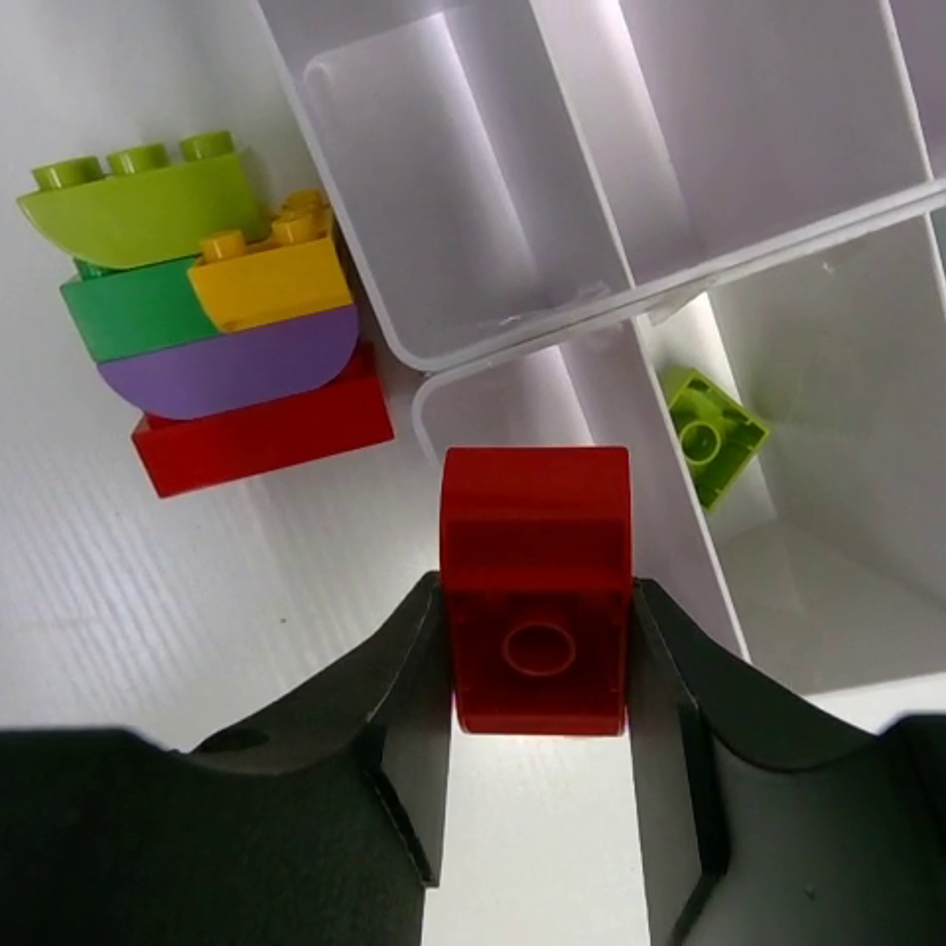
Starting your eye at the red brick at pixel 537,572 in the image and moving it to the lime green brick at pixel 712,424, does your gaze move right or left?
Answer: Right.
A vertical partition drawn in the image halfway between the lime green brick at pixel 712,424 and the red brick at pixel 537,572 splits the picture in two. Which part holds the lime green brick at pixel 712,424: right or left?
Answer: Right.
Were both items moved onto the same ray from the camera without changing their distances, which would be the occluder, the red brick at pixel 537,572 or the lime green brick at pixel 712,424?
Answer: The red brick.
